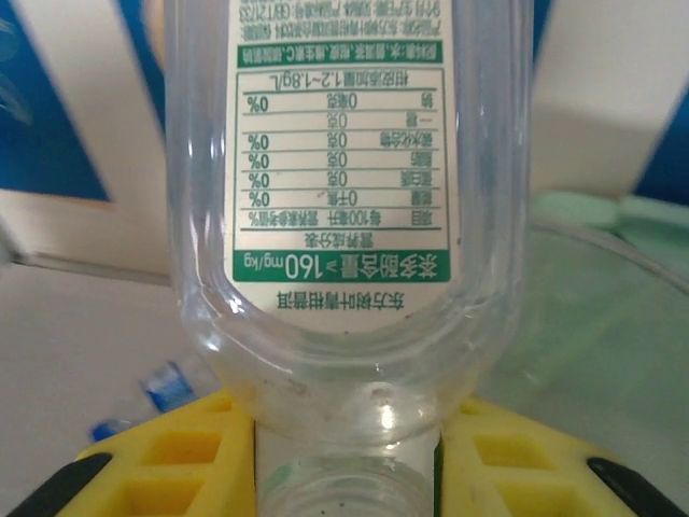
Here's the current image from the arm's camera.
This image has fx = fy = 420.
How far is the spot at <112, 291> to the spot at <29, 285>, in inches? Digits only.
5.8
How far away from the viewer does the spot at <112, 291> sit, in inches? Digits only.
26.4
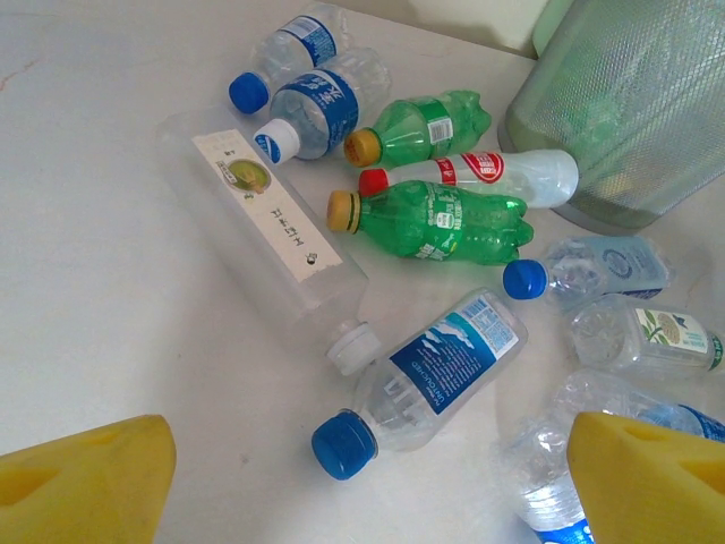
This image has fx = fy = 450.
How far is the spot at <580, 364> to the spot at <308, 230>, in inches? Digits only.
9.8
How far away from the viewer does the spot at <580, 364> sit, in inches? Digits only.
14.2
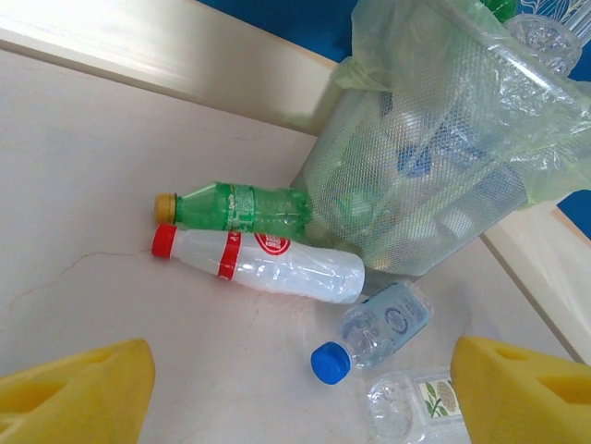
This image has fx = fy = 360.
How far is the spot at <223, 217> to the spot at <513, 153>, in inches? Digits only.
10.1
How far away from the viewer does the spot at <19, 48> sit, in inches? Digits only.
17.7
